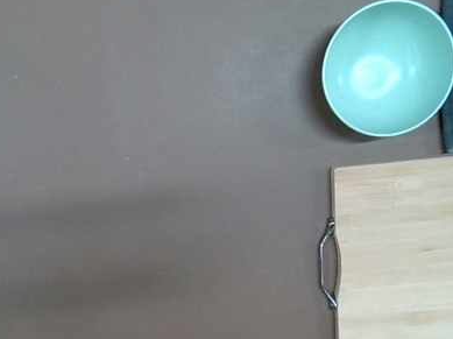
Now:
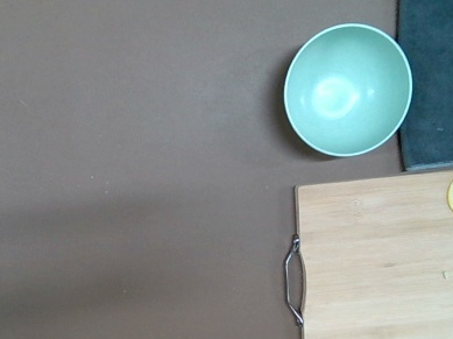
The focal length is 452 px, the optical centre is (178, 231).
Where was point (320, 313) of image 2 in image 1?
[355, 298]
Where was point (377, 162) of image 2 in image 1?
[418, 143]
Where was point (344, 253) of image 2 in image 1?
[380, 236]
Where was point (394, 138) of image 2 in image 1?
[435, 118]
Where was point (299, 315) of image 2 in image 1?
[333, 298]
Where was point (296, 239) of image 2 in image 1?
[331, 222]
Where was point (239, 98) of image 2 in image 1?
[275, 78]
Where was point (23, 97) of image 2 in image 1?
[61, 79]
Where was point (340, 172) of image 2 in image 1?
[378, 154]
